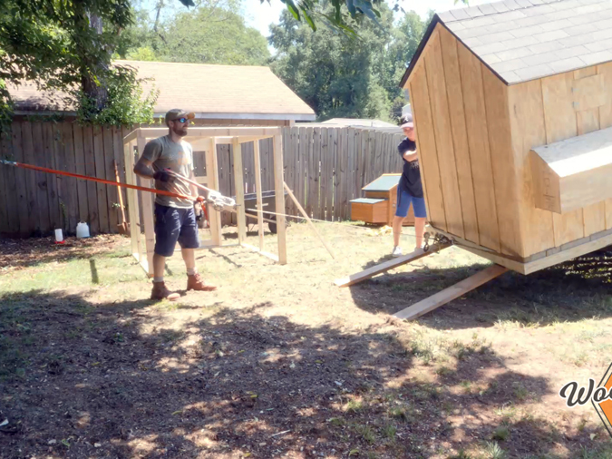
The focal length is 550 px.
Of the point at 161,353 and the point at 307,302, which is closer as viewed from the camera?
the point at 161,353

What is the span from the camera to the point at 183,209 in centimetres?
529

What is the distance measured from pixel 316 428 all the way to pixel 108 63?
6.94 metres

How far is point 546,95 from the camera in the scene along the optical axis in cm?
421

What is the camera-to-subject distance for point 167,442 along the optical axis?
9.00 ft

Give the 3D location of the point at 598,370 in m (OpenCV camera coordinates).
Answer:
(1.89, 0.91, 3.51)

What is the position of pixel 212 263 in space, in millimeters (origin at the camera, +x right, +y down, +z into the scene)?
(-1193, 434, 7074)

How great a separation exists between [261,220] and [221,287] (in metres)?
2.05

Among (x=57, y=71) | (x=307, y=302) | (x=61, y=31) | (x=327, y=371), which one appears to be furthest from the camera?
(x=57, y=71)

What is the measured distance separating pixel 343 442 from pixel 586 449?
1170mm

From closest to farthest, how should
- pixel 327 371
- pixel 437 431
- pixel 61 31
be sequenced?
pixel 437 431
pixel 327 371
pixel 61 31

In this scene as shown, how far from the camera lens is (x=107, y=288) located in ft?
19.1

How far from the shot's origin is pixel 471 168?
484cm

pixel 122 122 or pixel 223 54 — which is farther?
pixel 223 54

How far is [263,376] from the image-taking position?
3.48 m

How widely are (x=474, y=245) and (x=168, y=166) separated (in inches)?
120

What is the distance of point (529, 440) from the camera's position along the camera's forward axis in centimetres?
271

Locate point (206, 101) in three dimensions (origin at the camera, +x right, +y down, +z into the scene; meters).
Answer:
(-2.23, -2.87, 12.37)

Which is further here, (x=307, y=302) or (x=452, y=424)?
(x=307, y=302)

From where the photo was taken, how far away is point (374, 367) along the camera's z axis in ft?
11.7

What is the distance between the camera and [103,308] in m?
5.06

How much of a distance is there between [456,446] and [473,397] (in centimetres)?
57

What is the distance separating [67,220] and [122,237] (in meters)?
0.95
